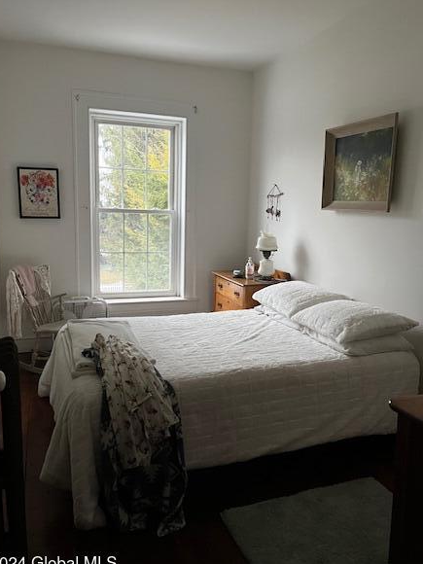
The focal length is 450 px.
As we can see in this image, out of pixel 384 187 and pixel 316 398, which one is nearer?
pixel 316 398

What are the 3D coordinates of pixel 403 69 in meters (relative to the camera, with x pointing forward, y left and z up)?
(2.77, -1.18, 1.31)

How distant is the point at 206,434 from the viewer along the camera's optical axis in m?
2.12

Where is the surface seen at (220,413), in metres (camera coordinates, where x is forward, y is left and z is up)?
(2.15, -0.04, -0.63)

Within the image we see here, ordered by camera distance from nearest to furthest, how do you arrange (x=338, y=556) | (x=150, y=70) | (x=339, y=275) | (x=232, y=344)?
(x=338, y=556) → (x=232, y=344) → (x=339, y=275) → (x=150, y=70)

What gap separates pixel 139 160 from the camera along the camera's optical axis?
439 centimetres

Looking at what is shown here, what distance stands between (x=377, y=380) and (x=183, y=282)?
8.25 feet

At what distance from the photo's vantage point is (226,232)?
474 cm

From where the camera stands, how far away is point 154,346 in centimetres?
263

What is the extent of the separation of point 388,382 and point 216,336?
1043 millimetres

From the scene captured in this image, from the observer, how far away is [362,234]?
3164 mm

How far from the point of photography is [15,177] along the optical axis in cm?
392

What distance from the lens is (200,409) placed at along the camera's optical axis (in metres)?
2.11

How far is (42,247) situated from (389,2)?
329 cm

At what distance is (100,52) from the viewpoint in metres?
4.00

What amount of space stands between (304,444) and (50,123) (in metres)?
3.38

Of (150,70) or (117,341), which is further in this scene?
(150,70)

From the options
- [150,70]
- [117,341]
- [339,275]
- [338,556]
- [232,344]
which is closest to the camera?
[338,556]

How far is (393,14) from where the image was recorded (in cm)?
281

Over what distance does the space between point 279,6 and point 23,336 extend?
339 cm

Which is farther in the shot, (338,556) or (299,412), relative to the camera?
(299,412)

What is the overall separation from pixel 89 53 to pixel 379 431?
3801 mm

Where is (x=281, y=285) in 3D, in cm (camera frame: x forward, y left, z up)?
(352, -55, -3)
